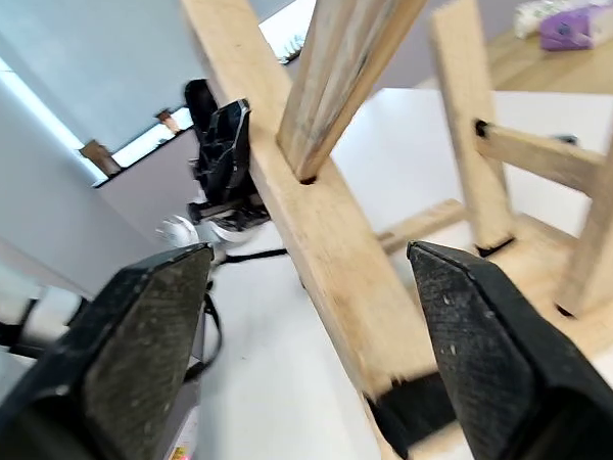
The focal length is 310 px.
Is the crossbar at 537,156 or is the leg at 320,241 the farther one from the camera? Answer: crossbar
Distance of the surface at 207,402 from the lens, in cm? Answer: 38.8
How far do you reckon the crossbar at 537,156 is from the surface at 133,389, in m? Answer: 0.260
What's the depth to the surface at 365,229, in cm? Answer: 15.6
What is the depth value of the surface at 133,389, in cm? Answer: 6.0
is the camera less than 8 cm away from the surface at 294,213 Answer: no
